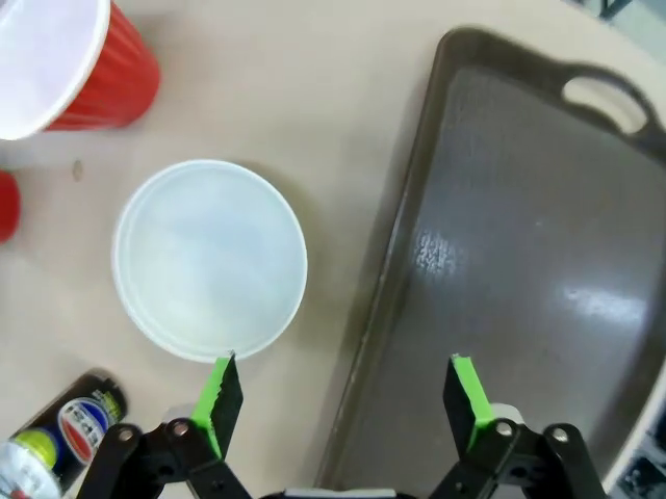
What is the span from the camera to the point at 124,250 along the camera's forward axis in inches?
7.91

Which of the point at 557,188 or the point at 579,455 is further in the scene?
the point at 557,188

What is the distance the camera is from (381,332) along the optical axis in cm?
24.9

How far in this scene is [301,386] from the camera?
26.0 centimetres

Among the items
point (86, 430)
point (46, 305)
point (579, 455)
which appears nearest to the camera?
point (579, 455)

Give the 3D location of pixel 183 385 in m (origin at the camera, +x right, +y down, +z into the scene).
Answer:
(-0.117, 0.096, 0.259)

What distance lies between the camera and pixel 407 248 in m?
0.241

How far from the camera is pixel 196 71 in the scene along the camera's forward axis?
224mm

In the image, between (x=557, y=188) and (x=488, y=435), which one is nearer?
(x=488, y=435)

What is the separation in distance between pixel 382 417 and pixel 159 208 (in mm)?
214

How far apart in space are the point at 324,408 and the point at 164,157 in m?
0.211

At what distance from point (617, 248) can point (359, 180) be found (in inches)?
8.47

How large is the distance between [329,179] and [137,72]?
13.8 cm

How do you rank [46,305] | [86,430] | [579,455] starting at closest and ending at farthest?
[579,455] < [86,430] < [46,305]

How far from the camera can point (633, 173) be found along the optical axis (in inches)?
9.31

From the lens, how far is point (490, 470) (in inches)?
3.01

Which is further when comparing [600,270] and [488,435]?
[600,270]

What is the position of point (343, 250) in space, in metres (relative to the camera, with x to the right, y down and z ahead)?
(0.004, -0.005, 0.245)

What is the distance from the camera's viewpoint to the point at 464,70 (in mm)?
224

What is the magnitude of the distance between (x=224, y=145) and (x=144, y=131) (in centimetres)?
6.2

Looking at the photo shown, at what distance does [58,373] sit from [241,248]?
0.698 feet

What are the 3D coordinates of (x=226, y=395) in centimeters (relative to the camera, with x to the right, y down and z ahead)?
(-3.7, 4.5, 11.5)

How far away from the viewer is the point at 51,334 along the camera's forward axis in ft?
0.825
